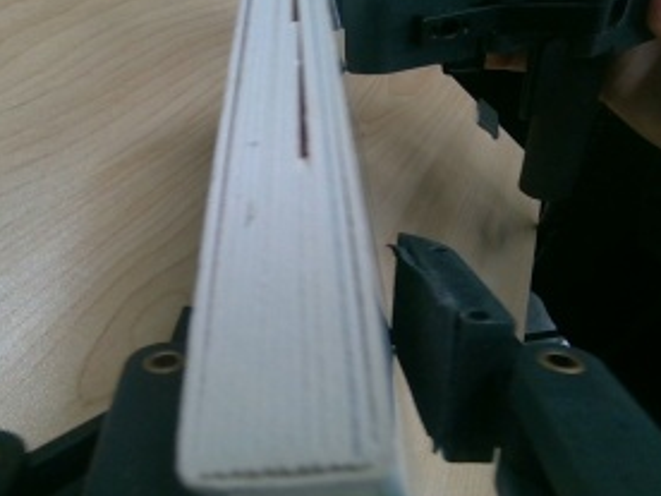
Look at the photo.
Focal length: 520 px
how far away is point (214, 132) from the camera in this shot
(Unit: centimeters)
around 20.6 cm
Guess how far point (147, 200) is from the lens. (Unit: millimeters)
around 165 mm
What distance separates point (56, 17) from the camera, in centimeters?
around 18.2 cm
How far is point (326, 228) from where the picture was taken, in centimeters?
around 7.5 cm
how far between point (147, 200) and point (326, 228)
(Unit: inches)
around 4.3 in
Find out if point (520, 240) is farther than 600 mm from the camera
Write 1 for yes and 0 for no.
0
